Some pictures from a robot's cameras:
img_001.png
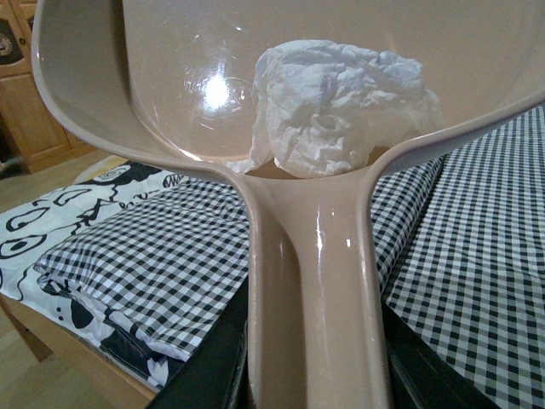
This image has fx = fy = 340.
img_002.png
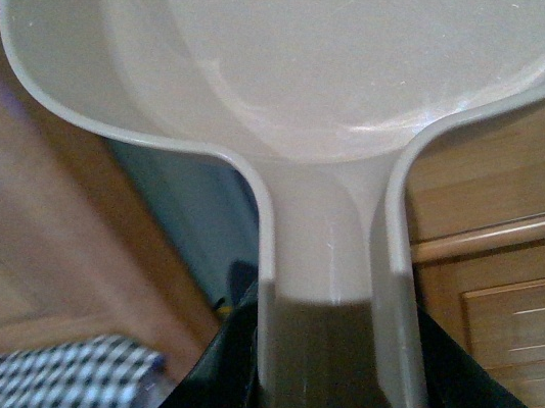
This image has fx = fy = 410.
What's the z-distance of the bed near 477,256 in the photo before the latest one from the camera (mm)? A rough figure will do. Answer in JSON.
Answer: {"result_mm": 564}
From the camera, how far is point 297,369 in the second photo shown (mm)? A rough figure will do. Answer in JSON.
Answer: {"result_mm": 75}
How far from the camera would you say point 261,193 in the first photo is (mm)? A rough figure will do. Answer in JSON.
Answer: {"result_mm": 91}
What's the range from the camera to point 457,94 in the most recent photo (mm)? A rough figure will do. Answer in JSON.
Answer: {"result_mm": 154}
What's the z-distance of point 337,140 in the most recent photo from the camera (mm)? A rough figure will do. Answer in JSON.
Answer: {"result_mm": 161}
